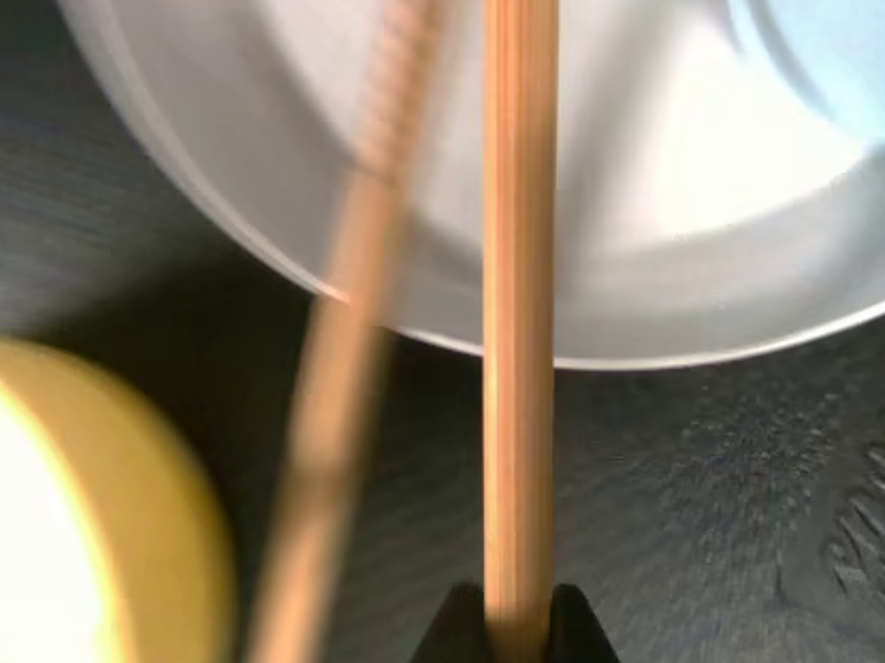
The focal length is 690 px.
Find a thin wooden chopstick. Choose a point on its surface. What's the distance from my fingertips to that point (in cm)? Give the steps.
Where the fingertips would meet: at (512, 620), depth ≈ 9.5 cm
Thin wooden chopstick: at (346, 340), depth ≈ 13.3 cm
Ahead = object depth − fingertip depth = 13.3 − 9.5 = 3.8 cm
Right of the fingertips ≈ -3.2 cm
Down from the fingertips ≈ -4.0 cm
Straight-line distance = √(ahead² + right² + down²) = √(3.8² + (-3.2)² + (-4.0)²) = 6.4 cm
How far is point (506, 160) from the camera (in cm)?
7.5
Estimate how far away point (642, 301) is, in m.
0.116
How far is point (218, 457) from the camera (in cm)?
14.0
